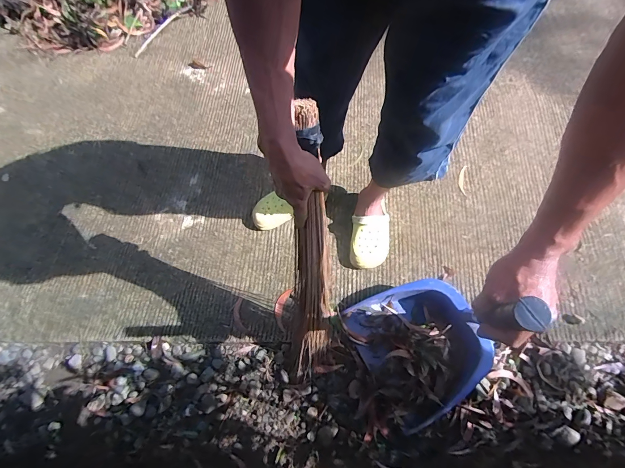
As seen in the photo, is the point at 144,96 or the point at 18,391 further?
the point at 144,96

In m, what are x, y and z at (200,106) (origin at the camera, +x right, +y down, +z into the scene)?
(-0.425, -0.485, 1.209)

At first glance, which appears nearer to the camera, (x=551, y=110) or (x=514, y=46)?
(x=514, y=46)

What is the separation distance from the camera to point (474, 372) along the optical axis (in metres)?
0.72

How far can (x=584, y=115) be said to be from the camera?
280 mm

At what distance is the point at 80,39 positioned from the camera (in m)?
1.39

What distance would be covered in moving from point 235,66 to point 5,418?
1.34 meters

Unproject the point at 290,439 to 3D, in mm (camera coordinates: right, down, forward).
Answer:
(-53, 502, 777)

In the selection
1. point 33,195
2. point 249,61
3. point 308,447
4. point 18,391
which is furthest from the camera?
point 33,195

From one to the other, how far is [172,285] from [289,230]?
0.38 metres

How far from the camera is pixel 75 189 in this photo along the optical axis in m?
1.09

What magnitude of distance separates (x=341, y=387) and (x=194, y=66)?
1305 millimetres

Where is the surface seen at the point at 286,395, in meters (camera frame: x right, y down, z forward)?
(-0.066, 0.402, 0.792)

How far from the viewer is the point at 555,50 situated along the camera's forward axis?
4.278 ft

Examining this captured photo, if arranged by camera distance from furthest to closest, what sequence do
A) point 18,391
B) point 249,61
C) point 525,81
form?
point 525,81 → point 18,391 → point 249,61

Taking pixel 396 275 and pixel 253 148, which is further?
pixel 253 148

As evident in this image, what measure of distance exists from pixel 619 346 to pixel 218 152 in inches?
50.84

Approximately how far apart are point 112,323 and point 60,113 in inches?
35.36

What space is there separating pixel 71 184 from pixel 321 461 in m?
1.17

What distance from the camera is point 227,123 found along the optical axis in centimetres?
115.5

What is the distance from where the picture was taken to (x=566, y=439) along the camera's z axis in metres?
0.73

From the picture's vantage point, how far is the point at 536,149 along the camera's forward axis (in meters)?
1.07

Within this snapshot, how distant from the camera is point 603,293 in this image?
88.9 centimetres
